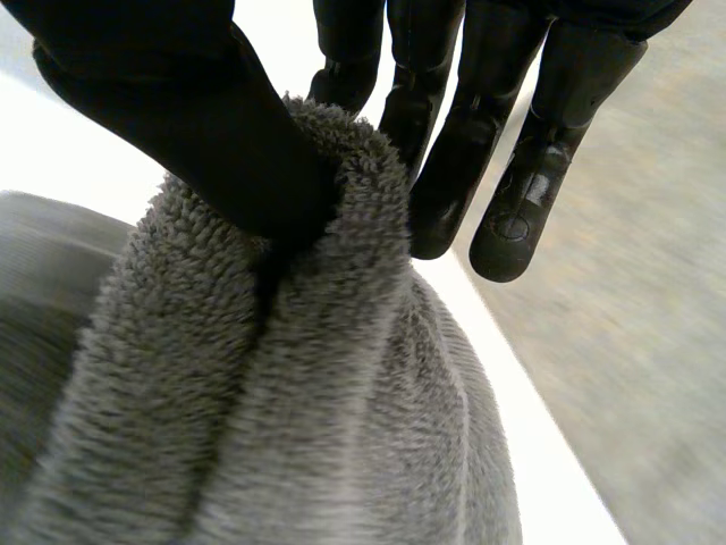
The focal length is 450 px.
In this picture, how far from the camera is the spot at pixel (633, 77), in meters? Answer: 0.722m
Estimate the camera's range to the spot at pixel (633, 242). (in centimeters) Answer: 63.4cm
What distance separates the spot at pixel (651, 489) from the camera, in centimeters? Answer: 52.6cm
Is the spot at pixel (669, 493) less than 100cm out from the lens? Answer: Yes
